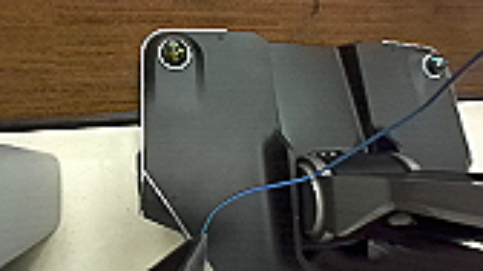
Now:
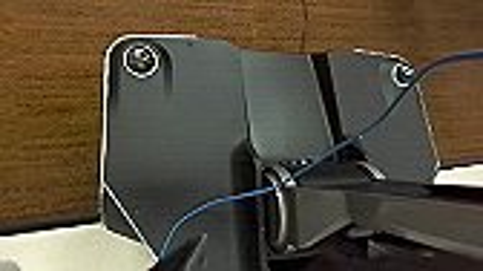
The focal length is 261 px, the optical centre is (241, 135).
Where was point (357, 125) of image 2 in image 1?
[387, 116]
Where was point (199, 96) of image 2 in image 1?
[231, 88]
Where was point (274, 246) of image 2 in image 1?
[309, 234]
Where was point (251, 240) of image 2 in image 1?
[285, 229]
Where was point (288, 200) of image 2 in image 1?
[326, 188]
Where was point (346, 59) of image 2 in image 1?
[375, 50]
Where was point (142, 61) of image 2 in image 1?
[175, 55]
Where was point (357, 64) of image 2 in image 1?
[387, 56]
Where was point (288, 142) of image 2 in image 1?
[318, 134]
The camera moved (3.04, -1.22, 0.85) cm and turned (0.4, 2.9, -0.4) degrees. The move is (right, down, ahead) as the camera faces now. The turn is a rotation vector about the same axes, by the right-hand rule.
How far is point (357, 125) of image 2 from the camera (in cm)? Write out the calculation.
In image 1: (387, 116)
Lens distortion: small
With the camera's turn undone = (387, 116) rotated by (-0.4, -2.9, 0.4) degrees = (370, 119)
Shift in x = 370 - 357 = 13 px
Pixels from centre = 370 - 241 = 129 px
Depth = (focal length × move right - pixels from centre × move ahead) / shift = (261 × 3.04 - 129 × 0.85) / 13 = (793.44 - 109.65) / 13 = 683.79 / 13 = 52.6 cm
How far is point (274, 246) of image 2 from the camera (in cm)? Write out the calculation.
In image 1: (309, 234)
Lens distortion: small
With the camera's turn undone = (309, 234) rotated by (-0.4, -2.9, 0.4) degrees = (295, 235)
Shift in x = 295 - 274 = 21 px
Pixels from centre = 295 - 241 = 54 px
Depth = (focal length × move right - pixels from centre × move ahead) / shift = (261 × 3.04 - 54 × 0.85) / 21 = (793.44 - 45.9) / 21 = 747.54 / 21 = 35.6 cm
